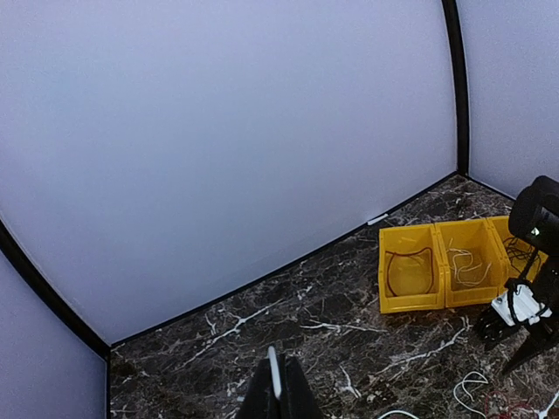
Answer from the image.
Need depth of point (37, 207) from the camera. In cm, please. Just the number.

47.6

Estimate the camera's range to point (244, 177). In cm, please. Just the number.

61.4

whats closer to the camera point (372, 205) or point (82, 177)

point (82, 177)

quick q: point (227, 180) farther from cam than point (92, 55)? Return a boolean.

true

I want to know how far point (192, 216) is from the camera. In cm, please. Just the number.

60.9

